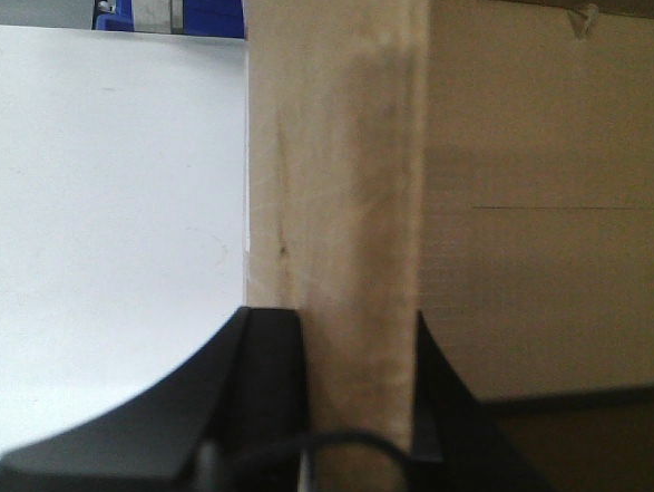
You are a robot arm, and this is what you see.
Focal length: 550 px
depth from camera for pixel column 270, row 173 16.0 cm
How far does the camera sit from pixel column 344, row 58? 7.7 cm
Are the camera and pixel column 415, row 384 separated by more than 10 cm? no
